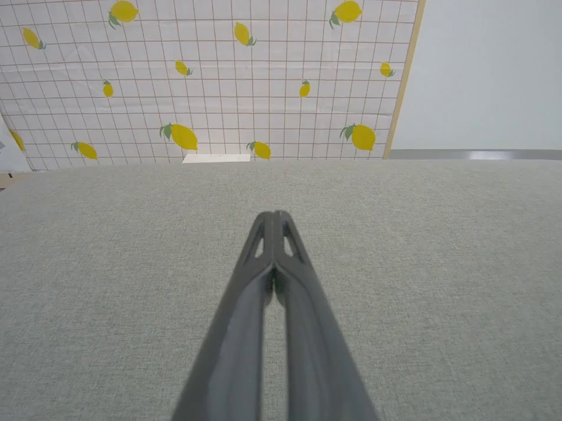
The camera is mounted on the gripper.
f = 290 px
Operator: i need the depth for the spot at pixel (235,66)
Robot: 80.9 centimetres
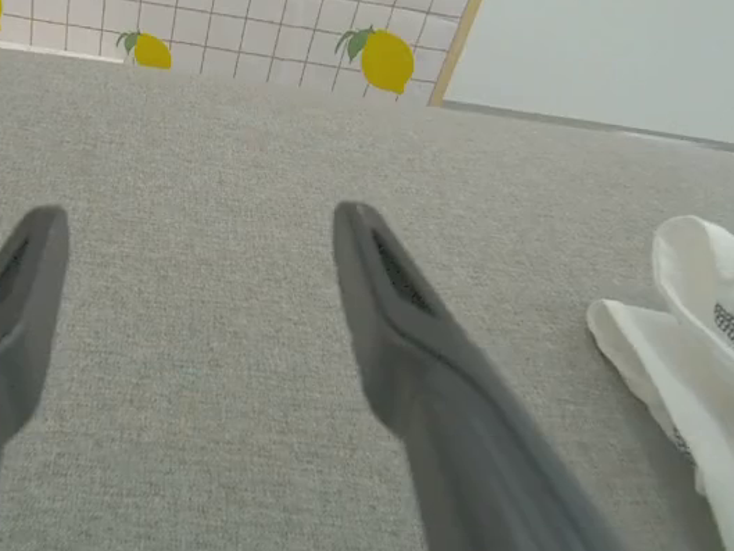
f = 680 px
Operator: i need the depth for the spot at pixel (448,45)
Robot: 100.1 centimetres
